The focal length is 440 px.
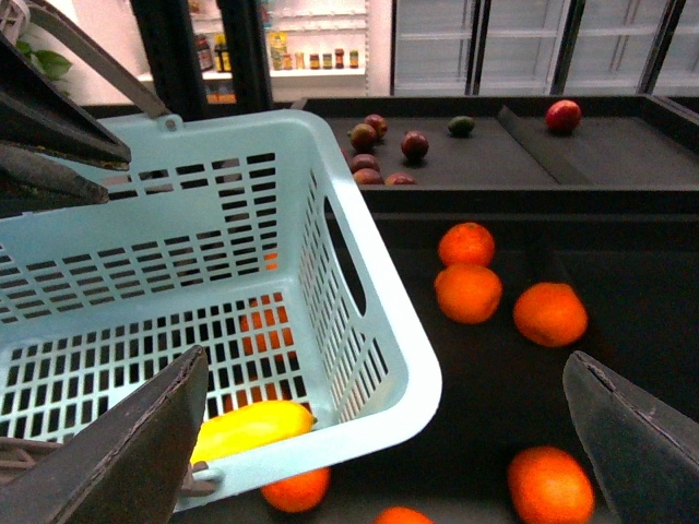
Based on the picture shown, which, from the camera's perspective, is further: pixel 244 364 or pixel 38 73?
pixel 244 364

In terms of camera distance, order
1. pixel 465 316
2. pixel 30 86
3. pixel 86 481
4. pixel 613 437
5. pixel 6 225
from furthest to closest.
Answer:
pixel 465 316 → pixel 6 225 → pixel 30 86 → pixel 613 437 → pixel 86 481

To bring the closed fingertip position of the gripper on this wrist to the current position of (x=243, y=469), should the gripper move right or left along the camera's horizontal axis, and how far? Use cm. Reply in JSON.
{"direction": "left", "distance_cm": 5.5}

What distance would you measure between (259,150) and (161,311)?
0.200 m

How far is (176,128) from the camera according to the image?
35.1 cm

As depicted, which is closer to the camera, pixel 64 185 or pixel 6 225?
pixel 64 185

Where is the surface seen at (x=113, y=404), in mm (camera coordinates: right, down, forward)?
(-211, 122, 384)

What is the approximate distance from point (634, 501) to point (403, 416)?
133mm

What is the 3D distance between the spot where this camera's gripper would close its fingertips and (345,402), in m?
0.276

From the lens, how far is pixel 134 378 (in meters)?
0.409

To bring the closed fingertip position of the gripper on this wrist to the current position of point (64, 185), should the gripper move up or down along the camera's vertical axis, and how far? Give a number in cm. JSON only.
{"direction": "up", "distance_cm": 6.4}

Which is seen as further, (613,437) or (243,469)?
(243,469)

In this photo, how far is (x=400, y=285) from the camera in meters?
0.261

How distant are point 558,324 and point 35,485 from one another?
2.043 ft

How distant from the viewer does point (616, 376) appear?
88 millimetres

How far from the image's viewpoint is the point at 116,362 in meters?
0.413

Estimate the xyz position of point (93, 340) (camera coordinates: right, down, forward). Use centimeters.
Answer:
(-25.9, 7.3, 43.5)

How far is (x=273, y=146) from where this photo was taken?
1.243ft

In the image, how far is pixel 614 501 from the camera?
0.084m

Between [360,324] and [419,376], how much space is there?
3.13 inches

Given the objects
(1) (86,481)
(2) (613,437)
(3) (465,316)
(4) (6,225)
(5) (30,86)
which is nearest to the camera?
(1) (86,481)

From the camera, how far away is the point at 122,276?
1.367 feet

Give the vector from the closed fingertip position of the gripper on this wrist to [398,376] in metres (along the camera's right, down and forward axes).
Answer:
(0.018, 0.036, 0.136)

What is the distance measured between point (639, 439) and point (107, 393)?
42.4cm

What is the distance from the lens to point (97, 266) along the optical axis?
0.399 m

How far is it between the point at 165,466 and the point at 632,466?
0.284 feet

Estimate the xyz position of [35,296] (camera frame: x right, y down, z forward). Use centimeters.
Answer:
(-28.9, 2.7, 39.6)
